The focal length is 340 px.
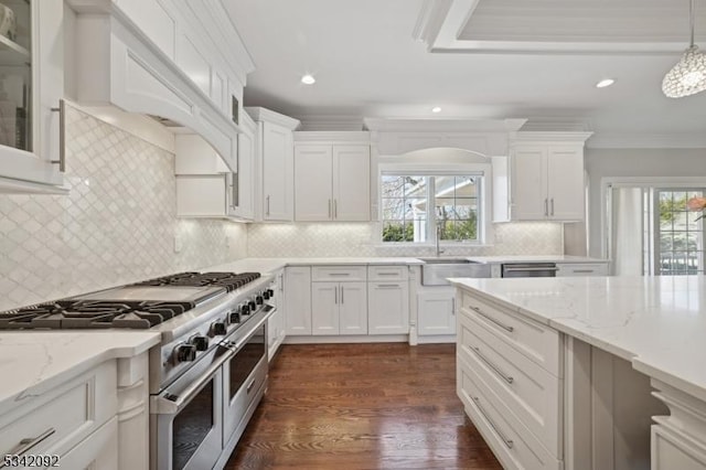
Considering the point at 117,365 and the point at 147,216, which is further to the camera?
the point at 147,216

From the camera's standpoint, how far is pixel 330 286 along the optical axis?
143 inches

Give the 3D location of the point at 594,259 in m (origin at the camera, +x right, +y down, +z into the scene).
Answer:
(2.75, 0.28, 3.84)

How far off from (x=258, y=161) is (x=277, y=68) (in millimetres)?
977

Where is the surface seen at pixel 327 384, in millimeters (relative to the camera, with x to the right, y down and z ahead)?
(-206, 1190, 2676)

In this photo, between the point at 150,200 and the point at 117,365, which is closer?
the point at 117,365

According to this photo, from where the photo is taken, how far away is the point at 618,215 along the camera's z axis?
472 cm

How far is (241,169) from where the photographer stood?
3104 mm

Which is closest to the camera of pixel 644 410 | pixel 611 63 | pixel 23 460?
pixel 23 460

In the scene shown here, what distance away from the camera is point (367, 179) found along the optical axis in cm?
400

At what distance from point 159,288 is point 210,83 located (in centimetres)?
141

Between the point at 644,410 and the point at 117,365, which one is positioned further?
the point at 644,410

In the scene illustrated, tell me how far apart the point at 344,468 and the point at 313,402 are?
698 mm

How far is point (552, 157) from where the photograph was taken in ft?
13.6

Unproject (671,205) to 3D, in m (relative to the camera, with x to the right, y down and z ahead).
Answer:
(4.55, -0.42, 4.80)

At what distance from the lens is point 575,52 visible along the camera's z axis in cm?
265

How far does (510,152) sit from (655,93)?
1498 millimetres

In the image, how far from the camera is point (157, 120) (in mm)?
1910

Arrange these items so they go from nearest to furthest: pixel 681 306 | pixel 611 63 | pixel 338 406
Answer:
pixel 681 306 → pixel 338 406 → pixel 611 63

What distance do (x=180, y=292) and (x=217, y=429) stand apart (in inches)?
26.2

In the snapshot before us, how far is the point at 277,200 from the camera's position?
3.81 m

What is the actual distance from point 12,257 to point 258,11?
200 cm

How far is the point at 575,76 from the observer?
3.25 metres
